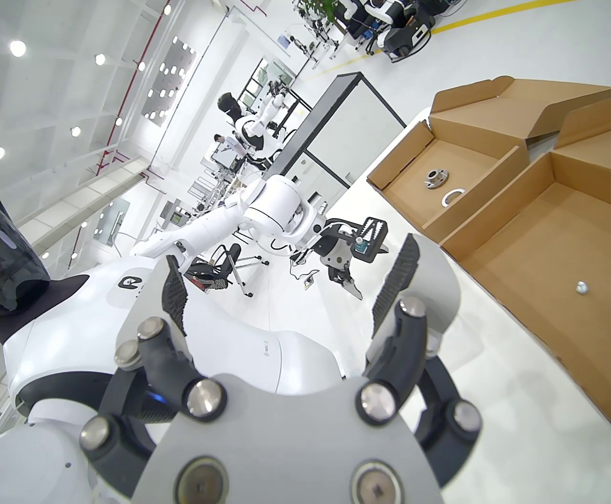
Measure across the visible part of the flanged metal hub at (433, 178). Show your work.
Actual size ~ 5.7 cm
Endpoints: (425, 184), (447, 171)
Apparent size = sqrt((447 - 425)**2 + (184 - 171)**2) = 26 px
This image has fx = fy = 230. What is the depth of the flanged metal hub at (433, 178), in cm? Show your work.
Distance from the camera = focal length * actual size / apparent size = 230 * 5.7 / 26 = 50.4 cm
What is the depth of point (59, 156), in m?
4.464
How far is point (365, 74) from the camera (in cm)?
348.6
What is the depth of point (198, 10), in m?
4.568
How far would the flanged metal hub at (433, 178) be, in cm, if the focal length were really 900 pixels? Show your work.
Distance from the camera = focal length * actual size / apparent size = 900 * 5.7 / 26 = 197.3 cm
